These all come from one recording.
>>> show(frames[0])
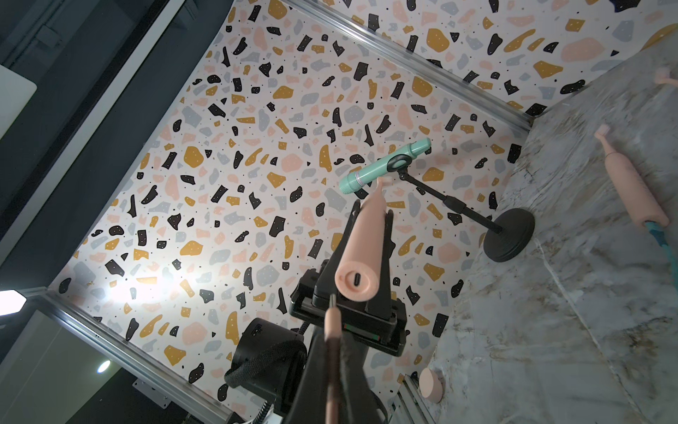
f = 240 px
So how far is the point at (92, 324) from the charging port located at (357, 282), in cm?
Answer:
about 81.4 cm
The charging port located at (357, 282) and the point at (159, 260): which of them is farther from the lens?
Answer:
the point at (159, 260)
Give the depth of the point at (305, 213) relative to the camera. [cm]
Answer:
about 67.4 cm
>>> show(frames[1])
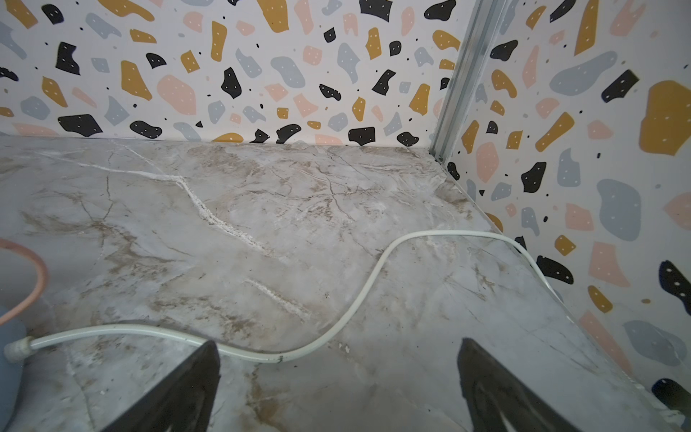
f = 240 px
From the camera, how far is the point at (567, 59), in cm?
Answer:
about 29.4 cm
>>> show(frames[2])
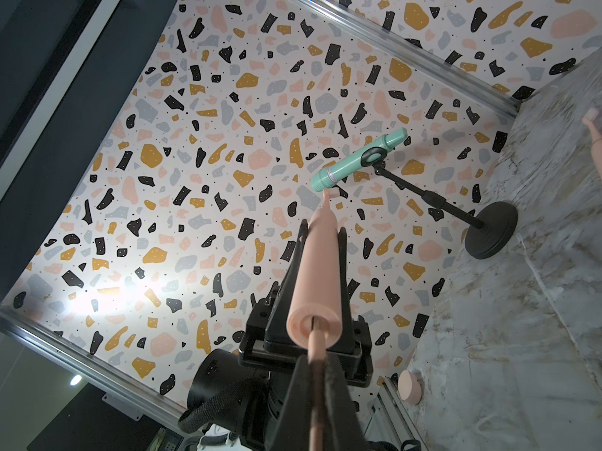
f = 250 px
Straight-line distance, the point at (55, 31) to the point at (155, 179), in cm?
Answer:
about 155.0 cm
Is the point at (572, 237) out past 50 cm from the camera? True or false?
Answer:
false
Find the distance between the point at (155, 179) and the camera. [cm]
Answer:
about 70.3 cm
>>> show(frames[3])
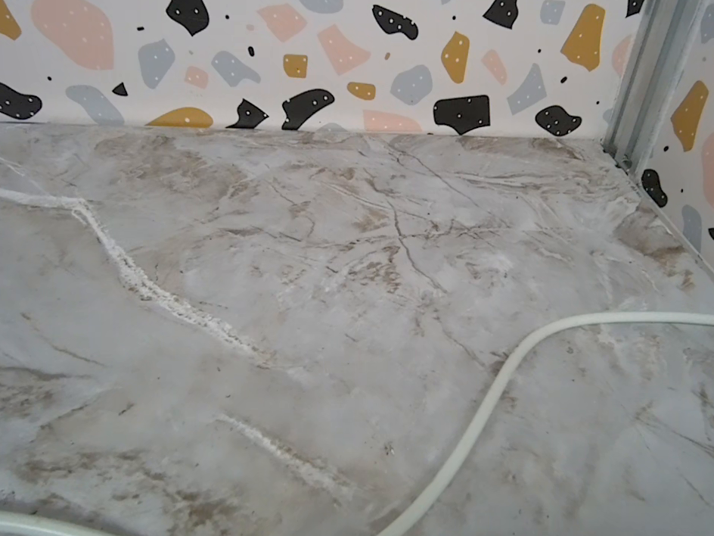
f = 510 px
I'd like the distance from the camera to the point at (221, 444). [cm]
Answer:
about 21.9 cm
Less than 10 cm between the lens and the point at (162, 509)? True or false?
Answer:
false
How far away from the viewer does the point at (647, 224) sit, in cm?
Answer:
about 35.3 cm
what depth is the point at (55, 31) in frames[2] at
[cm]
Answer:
about 150.7 cm
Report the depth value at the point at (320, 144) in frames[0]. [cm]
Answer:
about 69.9 cm
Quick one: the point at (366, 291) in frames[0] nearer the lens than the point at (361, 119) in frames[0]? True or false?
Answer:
true
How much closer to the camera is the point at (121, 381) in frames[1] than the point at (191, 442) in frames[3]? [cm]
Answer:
6.4 cm
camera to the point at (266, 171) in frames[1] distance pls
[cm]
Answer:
about 36.5 cm
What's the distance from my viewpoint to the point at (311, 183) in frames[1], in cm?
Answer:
about 35.0 cm
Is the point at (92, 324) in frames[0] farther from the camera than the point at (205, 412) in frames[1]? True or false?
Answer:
true
